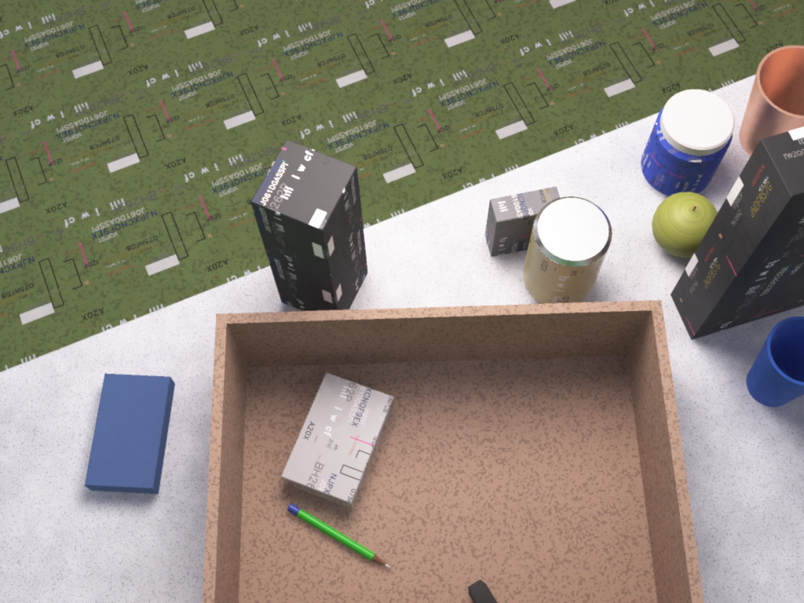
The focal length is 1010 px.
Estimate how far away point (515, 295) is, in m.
1.038
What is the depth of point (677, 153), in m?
1.009
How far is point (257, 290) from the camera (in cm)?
104.3
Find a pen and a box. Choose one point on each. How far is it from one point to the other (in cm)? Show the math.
Pen: at (335, 535), depth ~ 93.3 cm
Box: at (338, 440), depth ~ 94.9 cm
Gap across the image ~ 8.5 cm
Depth gap = 94.9 - 93.3 = 1.6 cm
Total distance = sqrt(gap across the image**2 + depth gap**2) = sqrt(8.5**2 + 1.6**2) = 8.6 cm
